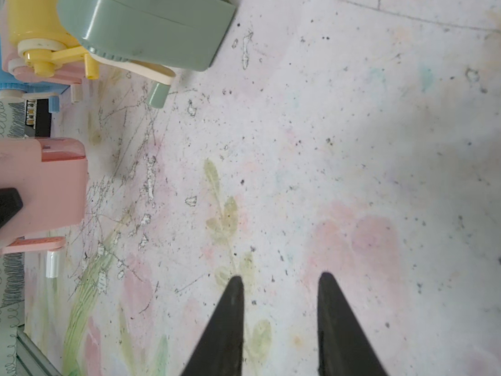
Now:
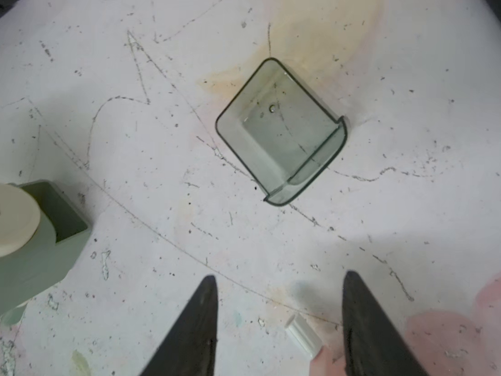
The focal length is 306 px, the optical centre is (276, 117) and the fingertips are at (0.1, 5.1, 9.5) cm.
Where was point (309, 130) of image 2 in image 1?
out of view
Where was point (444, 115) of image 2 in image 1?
out of view
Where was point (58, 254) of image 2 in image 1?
[205, 9]
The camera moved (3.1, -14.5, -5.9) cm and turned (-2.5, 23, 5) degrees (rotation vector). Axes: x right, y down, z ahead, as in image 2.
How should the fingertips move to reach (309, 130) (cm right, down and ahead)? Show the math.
Match in image 1: out of view, so can't triangulate
Depth by eye ≈ 17.8 cm
Right of the camera = (x − centre x) × depth ÷ focal length = (309 − 276) × 17.8 ÷ 306 = 1.9 cm
Down from the camera = (y − centre y) × depth ÷ focal length = (130 − 117) × 17.8 ÷ 306 = 0.8 cm
From the fingertips = (right, down, depth) − fingertips = (1.9, 0.8, 17.8) − (0.1, 5.1, 9.5) = (1.8, -4.3, 8.3) cm
Is that point where the fingertips would close? no
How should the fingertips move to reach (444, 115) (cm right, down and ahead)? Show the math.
Match in image 1: out of view, so can't triangulate
Depth by eye ≈ 15.8 cm
Right of the camera = (x − centre x) × depth ÷ focal length = (444 − 276) × 15.8 ÷ 306 = 8.7 cm
Down from the camera = (y − centre y) × depth ÷ focal length = (115 − 117) × 15.8 ÷ 306 = -0.1 cm
From the fingertips = (right, down, depth) − fingertips = (8.7, -0.1, 15.8) − (0.1, 5.1, 9.5) = (8.6, -5.2, 6.3) cm
Is that point where the fingertips would close? no
